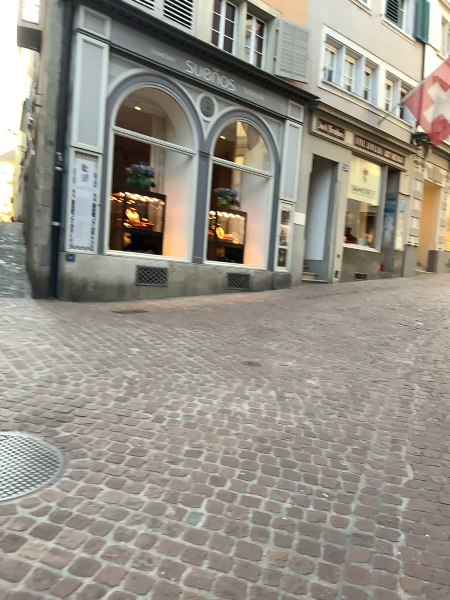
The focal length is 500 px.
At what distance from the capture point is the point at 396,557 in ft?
6.66

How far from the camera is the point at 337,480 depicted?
2.61 m

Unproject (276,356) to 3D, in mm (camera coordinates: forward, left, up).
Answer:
(4848, -506, -606)

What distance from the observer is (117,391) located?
3.50 m

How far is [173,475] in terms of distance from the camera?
2.48 meters

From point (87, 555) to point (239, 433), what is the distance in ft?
4.37

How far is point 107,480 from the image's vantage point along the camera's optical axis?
2377mm

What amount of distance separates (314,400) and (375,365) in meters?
1.36

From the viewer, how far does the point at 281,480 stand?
2.56m

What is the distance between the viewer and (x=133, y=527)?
2049mm

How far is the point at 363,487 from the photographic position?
256 cm

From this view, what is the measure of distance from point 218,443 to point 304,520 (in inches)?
30.7

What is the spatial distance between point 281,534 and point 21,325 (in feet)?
12.0

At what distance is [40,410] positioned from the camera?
120 inches

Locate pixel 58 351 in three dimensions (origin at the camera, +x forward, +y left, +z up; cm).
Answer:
(423, 139, -49)

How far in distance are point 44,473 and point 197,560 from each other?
91 centimetres

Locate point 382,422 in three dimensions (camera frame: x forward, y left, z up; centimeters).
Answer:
(344, -108, -88)
